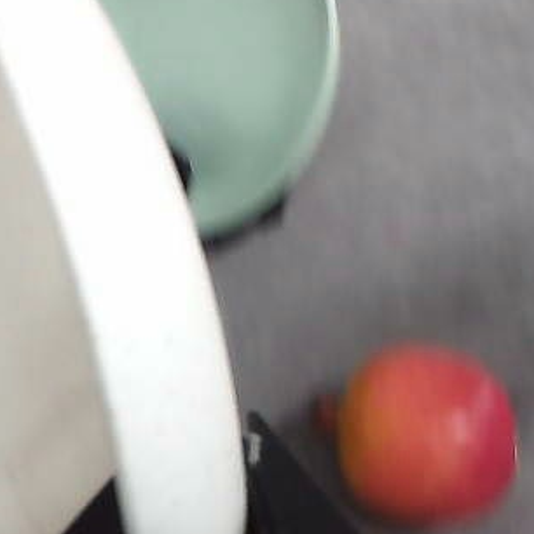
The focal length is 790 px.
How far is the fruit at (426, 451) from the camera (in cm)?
34.2
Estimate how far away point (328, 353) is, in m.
0.435
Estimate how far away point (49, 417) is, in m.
0.185
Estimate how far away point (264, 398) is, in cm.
41.0
